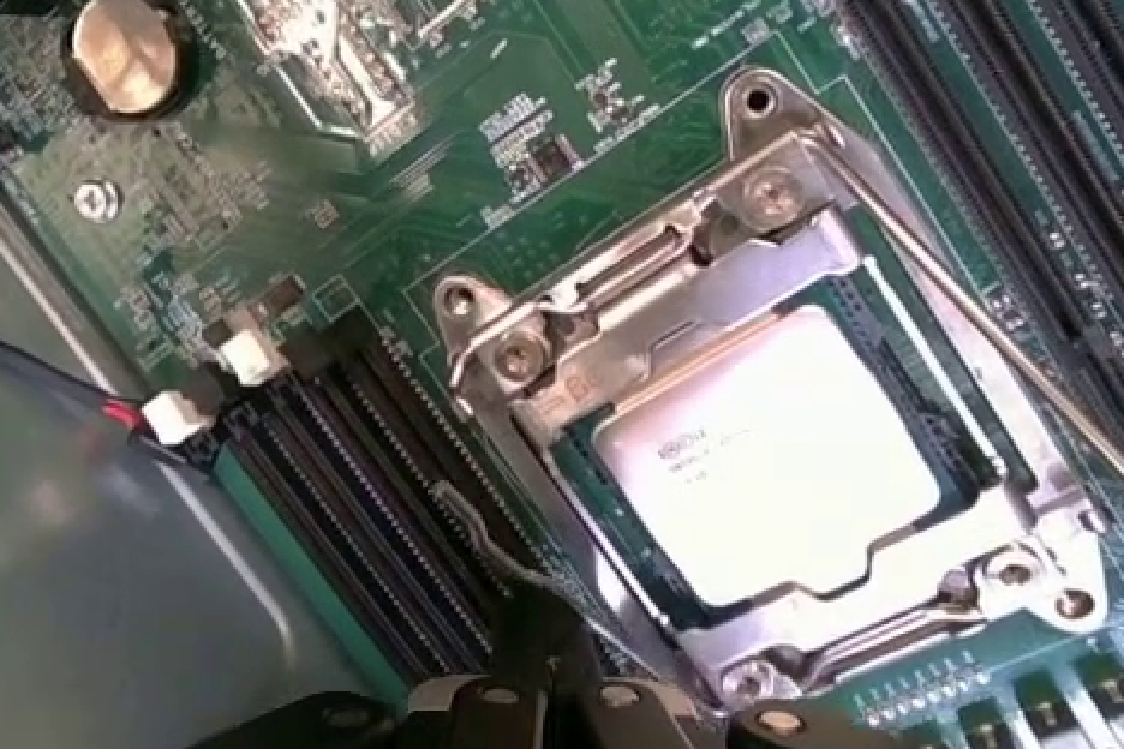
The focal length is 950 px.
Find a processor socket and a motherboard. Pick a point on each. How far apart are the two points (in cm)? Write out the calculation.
Processor socket: at (762, 459), depth ≈ 14.8 cm
Motherboard: at (505, 147), depth ≈ 15.1 cm
Gap in the image plane ≈ 6.4 cm
Depth gap = 15.1 - 14.8 = 0.3 cm
Total distance = √(gap in the image plane² + depth gap²) = √(6.4² + 0.3²) = 6.4 cm
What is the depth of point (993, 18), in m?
0.125
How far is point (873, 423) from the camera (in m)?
0.142
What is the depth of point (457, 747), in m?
0.097
